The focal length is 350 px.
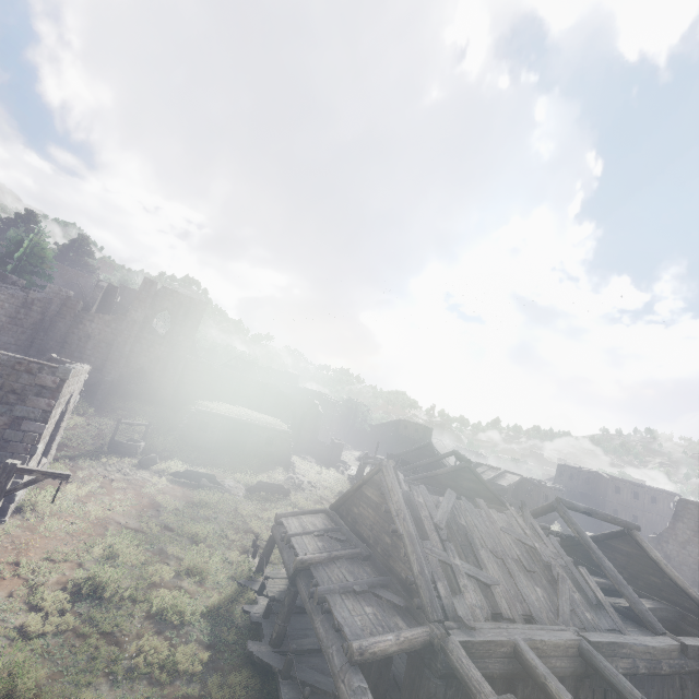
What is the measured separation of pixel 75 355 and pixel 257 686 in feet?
99.9

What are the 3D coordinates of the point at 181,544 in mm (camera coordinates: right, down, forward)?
(-7555, 8786, 15750)

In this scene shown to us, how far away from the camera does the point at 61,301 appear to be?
96.8ft

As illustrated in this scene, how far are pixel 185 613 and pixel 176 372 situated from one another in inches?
1013

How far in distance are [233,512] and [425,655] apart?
14.5 meters

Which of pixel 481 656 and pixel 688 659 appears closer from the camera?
pixel 481 656

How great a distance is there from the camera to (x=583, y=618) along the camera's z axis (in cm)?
1108

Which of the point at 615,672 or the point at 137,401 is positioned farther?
the point at 137,401

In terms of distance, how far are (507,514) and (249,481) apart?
1702 cm

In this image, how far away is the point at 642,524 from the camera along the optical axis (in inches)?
1663

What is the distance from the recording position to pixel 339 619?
8.96m

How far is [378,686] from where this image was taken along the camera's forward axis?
31.9 ft

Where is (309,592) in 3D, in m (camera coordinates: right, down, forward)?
(-1.18, 7.19, 10.34)

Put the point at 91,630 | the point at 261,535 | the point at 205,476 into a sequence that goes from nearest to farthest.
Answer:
the point at 91,630
the point at 261,535
the point at 205,476

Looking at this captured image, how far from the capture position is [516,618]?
10.1 metres

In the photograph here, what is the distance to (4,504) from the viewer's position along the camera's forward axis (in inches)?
492

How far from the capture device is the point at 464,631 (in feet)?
29.2

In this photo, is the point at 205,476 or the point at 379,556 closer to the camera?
the point at 379,556

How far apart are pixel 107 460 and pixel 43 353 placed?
15.1 metres

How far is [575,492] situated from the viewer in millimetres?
45031

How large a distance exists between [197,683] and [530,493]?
49.0 m

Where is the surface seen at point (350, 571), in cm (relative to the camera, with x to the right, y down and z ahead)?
(2, 715, 1125)

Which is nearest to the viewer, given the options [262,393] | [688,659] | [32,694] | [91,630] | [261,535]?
[32,694]
